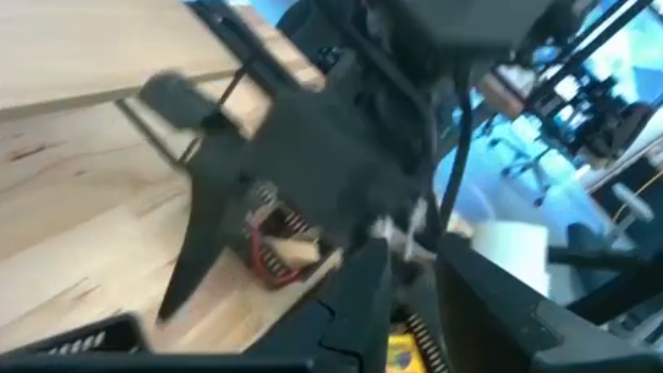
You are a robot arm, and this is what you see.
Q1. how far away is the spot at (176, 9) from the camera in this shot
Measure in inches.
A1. The distance between the lens and the spot at (176, 9) is 17.4 in.

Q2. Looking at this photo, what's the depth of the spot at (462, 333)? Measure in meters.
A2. Relative to the camera, the spot at (462, 333) sits at a depth of 0.085 m.

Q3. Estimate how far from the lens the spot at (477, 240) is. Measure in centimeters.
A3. In camera coordinates, the spot at (477, 240) has a depth of 57.0 cm.

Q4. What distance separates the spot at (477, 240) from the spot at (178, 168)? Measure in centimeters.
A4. Measured in 3D, the distance from the spot at (477, 240) to the spot at (178, 168) is 36.1 cm.

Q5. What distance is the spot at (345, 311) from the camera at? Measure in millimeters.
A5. The camera sees the spot at (345, 311) at a depth of 70 mm.

